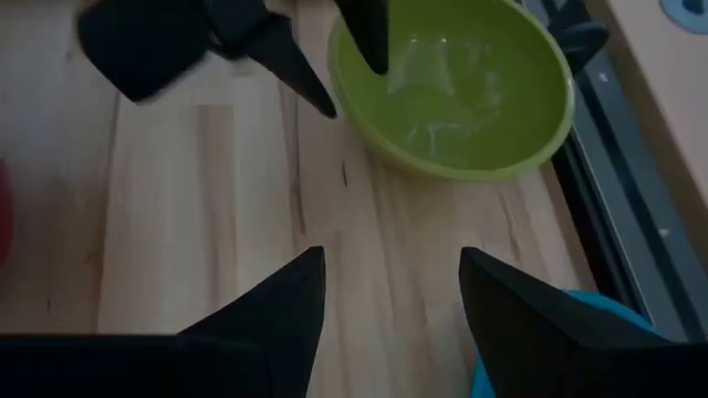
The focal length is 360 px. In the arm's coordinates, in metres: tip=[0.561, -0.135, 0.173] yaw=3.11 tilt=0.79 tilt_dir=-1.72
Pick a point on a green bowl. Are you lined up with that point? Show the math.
Green bowl: pixel (454, 93)
Spot straight below the gripper: (340, 320)
Offset right in the picture ≈ 0.099 m
Offset up in the picture ≈ 0.199 m
Picture right, in the arm's axes = (cos(yaw), sin(yaw)) = (cos(3.11), sin(3.11)) = (-1.000, 0.032)
Picture up, in the arm's axes = (-sin(yaw), cos(yaw)) = (-0.032, -1.000)
Move = offset right × picture right + offset up × picture up = 0.099 × (-1.000, 0.032) + 0.199 × (-0.032, -1.000) = (-0.105, -0.196) m
Goal = tip + move = (0.561, -0.135) + (-0.105, -0.196) = (0.456, -0.331) m
Distance to move = √((-0.105)² + (-0.196)²) = 0.222 m
Lined up (within 0.02 m)? 0.222 ≥ 0.02, so no
